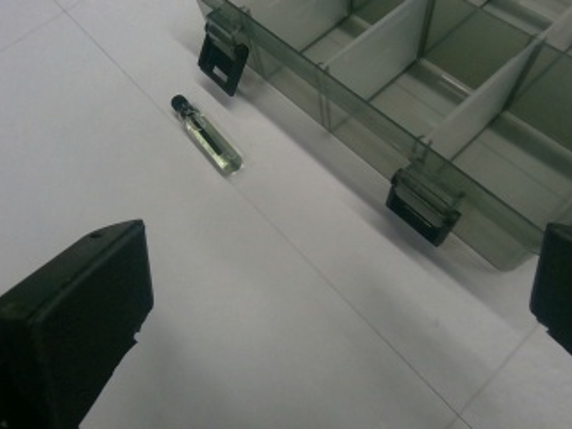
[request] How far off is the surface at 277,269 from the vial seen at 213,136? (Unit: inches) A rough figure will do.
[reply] 3 in
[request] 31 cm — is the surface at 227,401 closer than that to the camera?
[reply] yes
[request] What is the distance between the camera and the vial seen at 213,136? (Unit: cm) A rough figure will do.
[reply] 19 cm
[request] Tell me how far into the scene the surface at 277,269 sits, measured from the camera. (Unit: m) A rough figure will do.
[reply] 0.16 m
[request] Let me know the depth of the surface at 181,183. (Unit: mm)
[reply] 183 mm
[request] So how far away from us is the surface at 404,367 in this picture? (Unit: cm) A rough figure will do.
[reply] 14 cm
